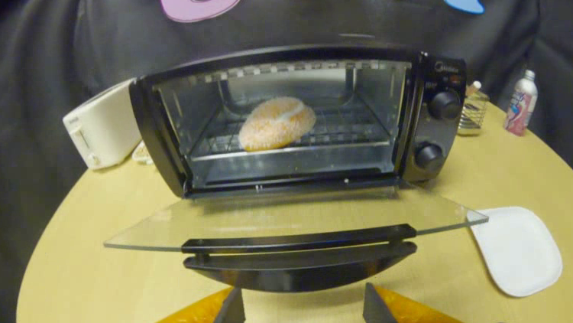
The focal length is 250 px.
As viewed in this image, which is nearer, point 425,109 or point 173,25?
point 425,109

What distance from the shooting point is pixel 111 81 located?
2.169 ft

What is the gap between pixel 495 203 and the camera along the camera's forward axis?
24.5cm

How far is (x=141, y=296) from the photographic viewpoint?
0.641 ft

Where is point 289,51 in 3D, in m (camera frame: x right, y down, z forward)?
(0.001, -0.107, 0.194)

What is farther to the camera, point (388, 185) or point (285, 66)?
point (388, 185)

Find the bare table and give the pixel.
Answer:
[80, 277]

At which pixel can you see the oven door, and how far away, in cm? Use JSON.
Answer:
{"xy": [241, 220], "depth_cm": 28.0}

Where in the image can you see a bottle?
(521, 102)

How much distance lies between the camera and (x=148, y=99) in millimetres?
205

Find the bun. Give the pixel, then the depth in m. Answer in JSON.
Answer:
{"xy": [276, 123], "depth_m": 0.247}

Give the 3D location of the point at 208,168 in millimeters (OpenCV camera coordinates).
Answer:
(-93, 7, 286)

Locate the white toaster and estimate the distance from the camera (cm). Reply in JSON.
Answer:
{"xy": [99, 128], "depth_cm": 37.1}

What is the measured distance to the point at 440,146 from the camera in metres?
0.240

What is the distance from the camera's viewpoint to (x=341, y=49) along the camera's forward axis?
0.192 metres

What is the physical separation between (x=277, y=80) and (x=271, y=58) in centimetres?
22.2

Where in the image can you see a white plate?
(519, 250)

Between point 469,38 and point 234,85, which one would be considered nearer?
point 234,85

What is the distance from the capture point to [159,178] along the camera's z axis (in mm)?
365

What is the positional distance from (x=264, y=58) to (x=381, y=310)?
220 millimetres

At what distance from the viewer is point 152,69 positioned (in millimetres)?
656

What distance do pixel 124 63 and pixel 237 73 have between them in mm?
707

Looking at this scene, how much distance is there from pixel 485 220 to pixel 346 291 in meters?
0.192
